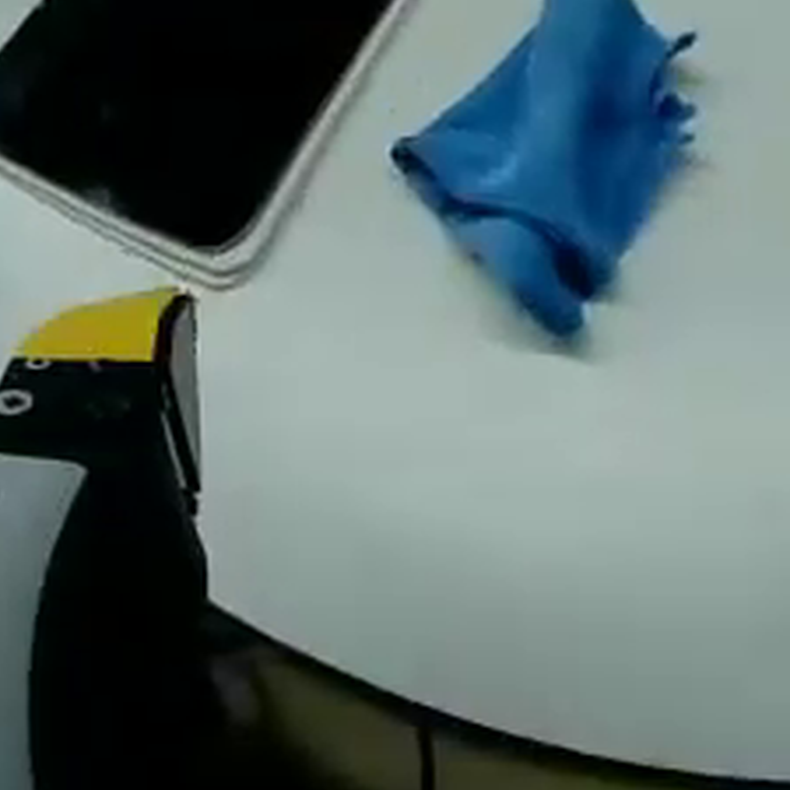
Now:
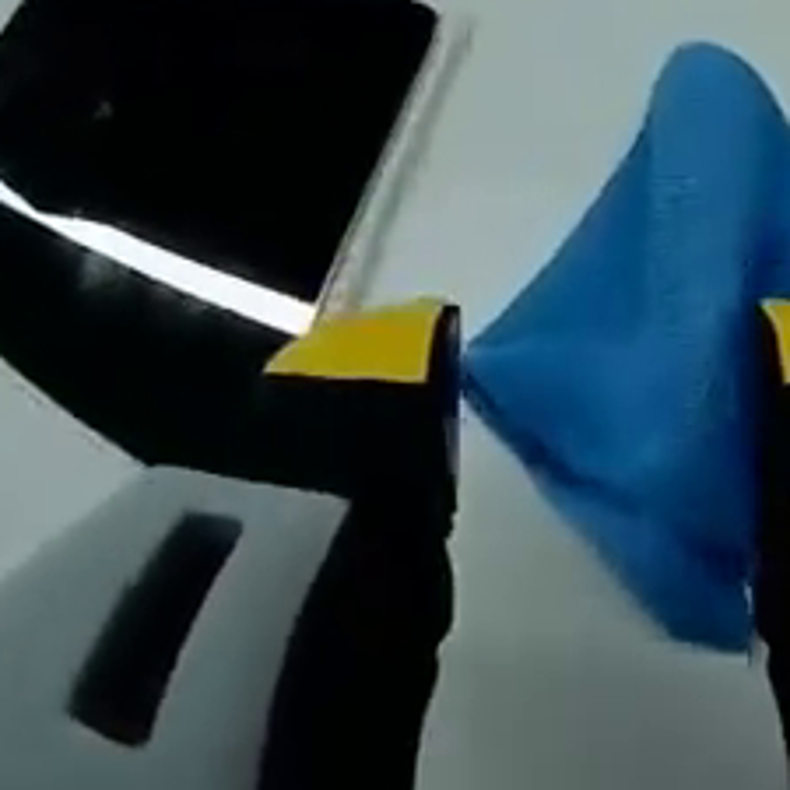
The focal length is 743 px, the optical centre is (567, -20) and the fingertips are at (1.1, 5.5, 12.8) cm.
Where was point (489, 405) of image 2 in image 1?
[416, 166]
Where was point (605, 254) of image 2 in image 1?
[505, 81]
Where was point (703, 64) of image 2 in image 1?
out of view
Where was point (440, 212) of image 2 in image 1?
[398, 77]
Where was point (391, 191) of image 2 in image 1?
[364, 65]
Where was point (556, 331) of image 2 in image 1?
[467, 127]
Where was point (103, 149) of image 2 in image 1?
[145, 49]
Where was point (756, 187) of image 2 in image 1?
[598, 35]
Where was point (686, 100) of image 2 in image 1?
out of view
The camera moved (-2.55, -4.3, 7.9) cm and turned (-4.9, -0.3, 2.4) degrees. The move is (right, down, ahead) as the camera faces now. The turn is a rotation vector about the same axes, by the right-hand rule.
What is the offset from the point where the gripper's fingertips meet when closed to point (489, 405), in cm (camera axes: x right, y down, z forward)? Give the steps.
Same point in image 1: (416, 166)
Lens distortion: too large to triangulate
Estimated depth ≈ 13.4 cm
Right of the camera ≈ -1.6 cm
Down from the camera ≈ 8.7 cm
From the fingertips = (right, down, depth) - fingertips = (-1.6, 8.7, 13.4) - (1.1, 5.5, 12.8) = (-2.7, 3.2, 0.6) cm
Between the fingers? no
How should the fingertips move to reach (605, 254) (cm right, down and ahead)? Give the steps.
Same point in image 1: (505, 81)
Lens distortion: small
Corrected for the turn = (505, 81) rotated by (4.9, 0.3, -2.4) degrees = (512, 19)
Disparity in y = 19 - 254 = -235 px
Pixels from centre = 19 - (-20) = 39 px
Depth = (focal length * move down - pixels from centre * move ahead) / disparity = (743 * (-4.3) - 39 * 7.9) / (-235) = (-3194.9 - 308.1) / (-235) = -3503 / (-235) = 14.9 cm
Right of the camera ≈ 0.8 cm
Down from the camera ≈ 5.8 cm
From the fingertips = (right, down, depth) - fingertips = (0.8, 5.8, 14.9) - (1.1, 5.5, 12.8) = (-0.3, 0.3, 2.1) cm
Between the fingers? no
